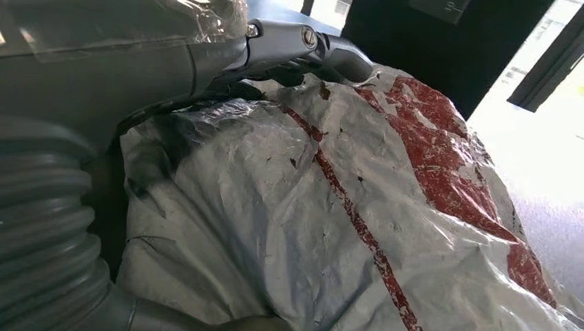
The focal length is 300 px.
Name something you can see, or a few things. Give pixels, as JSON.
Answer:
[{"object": "close-up parcel", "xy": [343, 221]}]

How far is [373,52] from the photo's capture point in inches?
10.67
